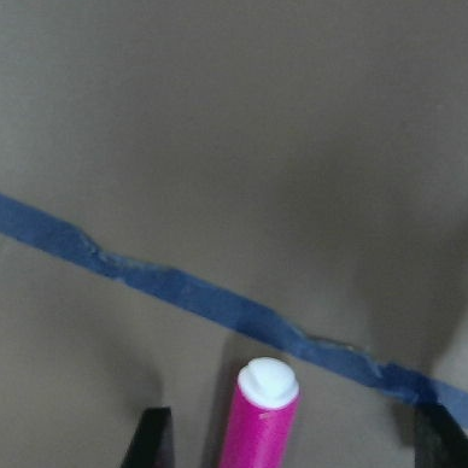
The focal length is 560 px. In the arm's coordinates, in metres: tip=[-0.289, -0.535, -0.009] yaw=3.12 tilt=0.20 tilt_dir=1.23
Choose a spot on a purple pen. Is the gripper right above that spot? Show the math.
Purple pen: at (265, 398)
Going straight down, the gripper lands at: (292, 432)
Error right in the picture: about -0.007 m
Error up in the picture: about 0.024 m
Picture right, in the arm's axes = (cos(yaw), sin(yaw)) = (cos(3.12), sin(3.12)) = (-1.000, 0.022)
Picture up, in the arm's axes = (-sin(yaw), cos(yaw)) = (-0.022, -1.000)
Move = error right * picture right + error up * picture up = -0.007 * (-1.000, 0.022) + 0.024 * (-0.022, -1.000) = (0.006, -0.024) m
New position = tip + move = (-0.289, -0.535) + (0.006, -0.024) = (-0.283, -0.559) m
Length of the move = sqrt(0.006^2 + (-0.024)^2) = 0.025 m
Lined up (within 0.02 m)? 0.025 >= 0.02, so no
